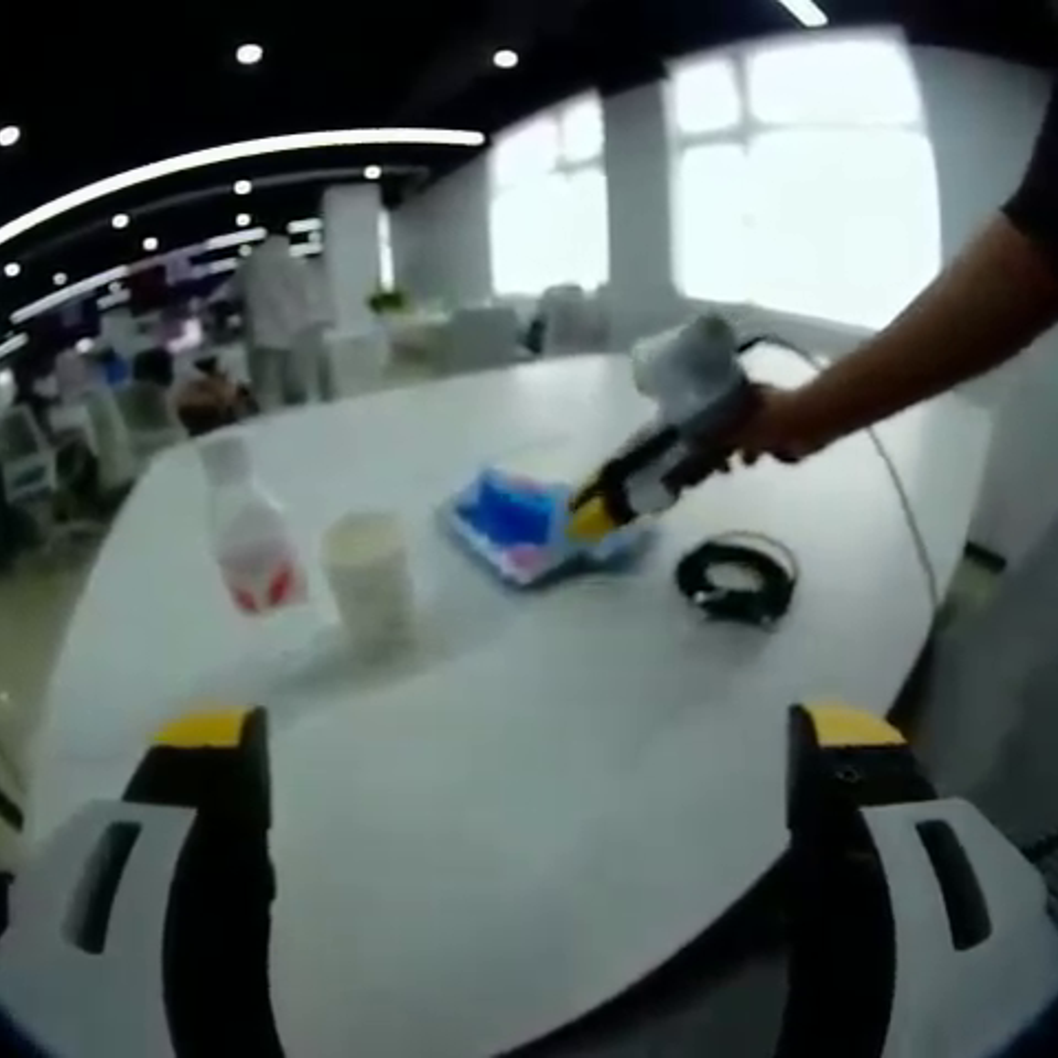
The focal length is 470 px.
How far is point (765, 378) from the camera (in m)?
1.156
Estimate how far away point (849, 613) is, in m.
0.324
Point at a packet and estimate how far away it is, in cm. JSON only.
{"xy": [521, 516], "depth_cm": 43.2}
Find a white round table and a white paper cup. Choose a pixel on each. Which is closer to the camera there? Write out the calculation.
White round table: pixel (525, 772), depth ≈ 23.6 cm
White paper cup: pixel (371, 578), depth ≈ 29.2 cm
Comparison: 23.6 < 29.2
Closer: white round table
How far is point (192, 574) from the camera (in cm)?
41.4
